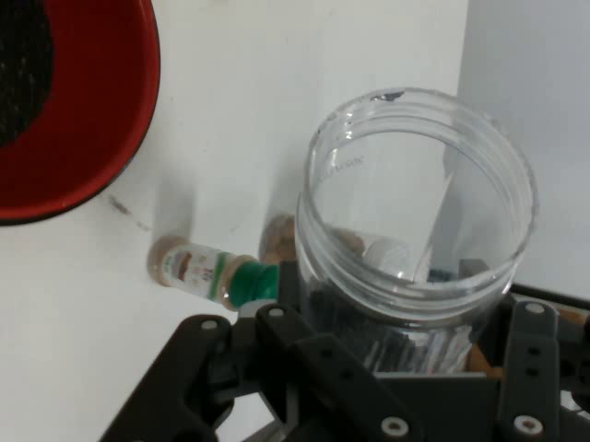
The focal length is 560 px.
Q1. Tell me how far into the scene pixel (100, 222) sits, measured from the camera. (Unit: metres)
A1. 0.359 m

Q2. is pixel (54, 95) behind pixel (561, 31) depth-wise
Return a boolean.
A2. false

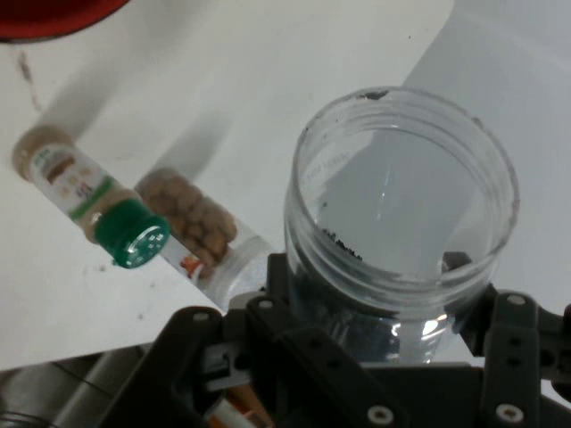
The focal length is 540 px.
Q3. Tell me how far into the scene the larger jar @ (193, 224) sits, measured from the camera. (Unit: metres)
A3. 0.423 m

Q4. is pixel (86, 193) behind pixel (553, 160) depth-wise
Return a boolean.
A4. false

